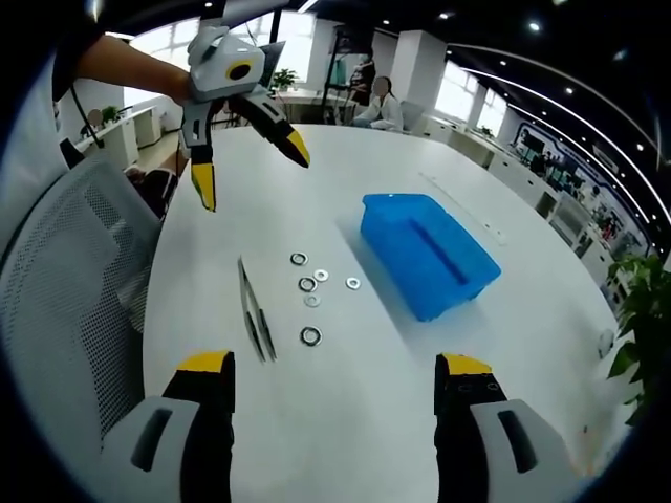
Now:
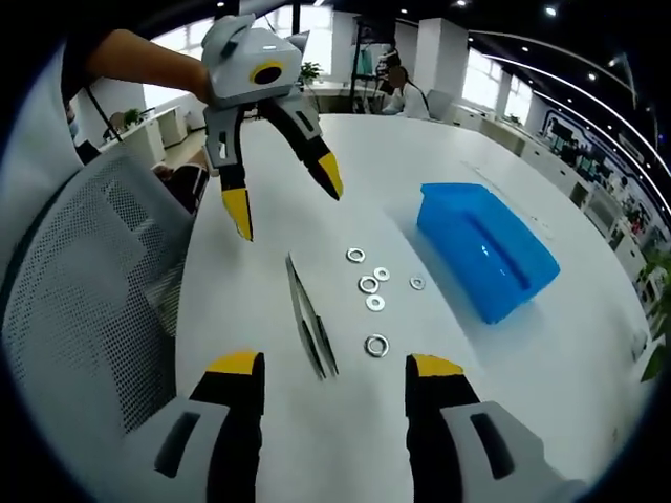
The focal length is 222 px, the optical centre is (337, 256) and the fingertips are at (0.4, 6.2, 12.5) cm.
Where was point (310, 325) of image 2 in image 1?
[254, 316]
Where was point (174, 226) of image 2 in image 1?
[144, 230]
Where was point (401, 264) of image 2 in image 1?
[339, 267]
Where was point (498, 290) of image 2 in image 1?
[433, 291]
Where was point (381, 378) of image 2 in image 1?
[314, 364]
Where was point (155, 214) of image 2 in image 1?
[128, 216]
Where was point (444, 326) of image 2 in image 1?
[376, 322]
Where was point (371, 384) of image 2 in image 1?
[306, 369]
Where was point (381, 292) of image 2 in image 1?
[318, 291]
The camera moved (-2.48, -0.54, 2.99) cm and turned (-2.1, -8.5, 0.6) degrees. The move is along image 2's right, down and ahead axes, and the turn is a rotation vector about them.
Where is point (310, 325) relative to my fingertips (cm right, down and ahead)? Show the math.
Match in image 1: (254, 316)
Lens distortion: too large to triangulate
Depth ≈ 17.1 cm
Right of the camera ≈ -2.2 cm
Down from the camera ≈ 5.5 cm
From the fingertips = (right, down, depth) - fingertips = (-2.2, 5.5, 17.1) - (0.4, 6.2, 12.5) = (-2.6, -0.7, 4.6) cm
Is that point where the fingertips would close? no
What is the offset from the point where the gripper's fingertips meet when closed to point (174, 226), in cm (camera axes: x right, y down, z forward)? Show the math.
Match in image 1: (144, 230)
Lens distortion: too large to triangulate
Depth ≈ 23.2 cm
Right of the camera ≈ -21.4 cm
Down from the camera ≈ -3.9 cm
From the fingertips = (right, down, depth) - fingertips = (-21.4, -3.9, 23.2) - (0.4, 6.2, 12.5) = (-21.8, -10.1, 10.7) cm
Is that point where the fingertips would close? no
